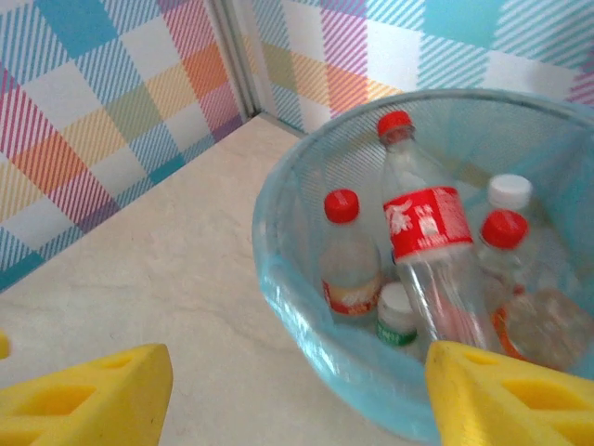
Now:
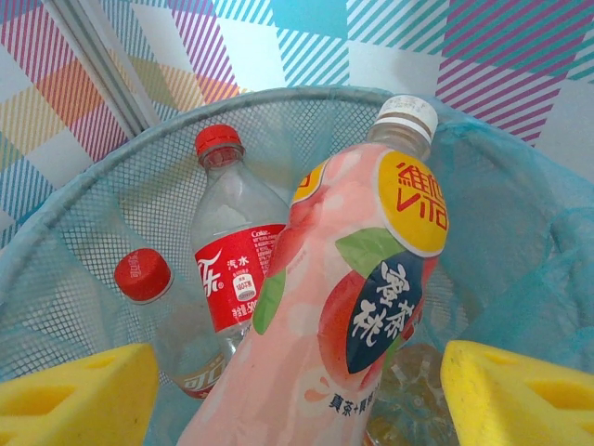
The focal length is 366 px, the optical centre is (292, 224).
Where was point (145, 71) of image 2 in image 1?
[275, 56]
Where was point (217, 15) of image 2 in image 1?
[367, 17]
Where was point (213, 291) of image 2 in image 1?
[403, 228]
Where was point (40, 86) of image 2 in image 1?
[185, 63]
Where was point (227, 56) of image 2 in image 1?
[365, 52]
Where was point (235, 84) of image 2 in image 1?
[365, 76]
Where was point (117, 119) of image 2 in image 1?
[235, 95]
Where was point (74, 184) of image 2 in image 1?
[301, 142]
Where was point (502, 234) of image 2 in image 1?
out of view
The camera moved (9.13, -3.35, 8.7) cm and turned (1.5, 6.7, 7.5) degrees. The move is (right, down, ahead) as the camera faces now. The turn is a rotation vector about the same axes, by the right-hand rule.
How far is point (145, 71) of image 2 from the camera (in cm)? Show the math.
In image 1: (275, 56)
Lens distortion: small
Corrected for the turn = (275, 56) rotated by (-1.5, -6.7, -7.5) degrees = (211, 71)
Disparity in x = 211 - 145 = 66 px
Pixels from centre = 211 - 292 = -81 px
Depth = (focal length * move right - pixels from centre * move ahead) / disparity = (366 * 9.13 - (-81) * 8.7) / 66 = (3341.58 - (-704.7)) / 66 = 4046.28 / 66 = 61.3 cm
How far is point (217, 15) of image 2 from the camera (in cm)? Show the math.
In image 1: (367, 17)
Lens distortion: small
Corrected for the turn = (367, 17) rotated by (-1.5, -6.7, -7.5) degrees = (297, 27)
Disparity in x = 297 - 217 = 80 px
Pixels from centre = 297 - 292 = 5 px
Depth = (focal length * move right - pixels from centre * move ahead) / disparity = (366 * 9.13 - 5 * 8.7) / 80 = (3341.58 - 43.5) / 80 = 3298.08 / 80 = 41.2 cm
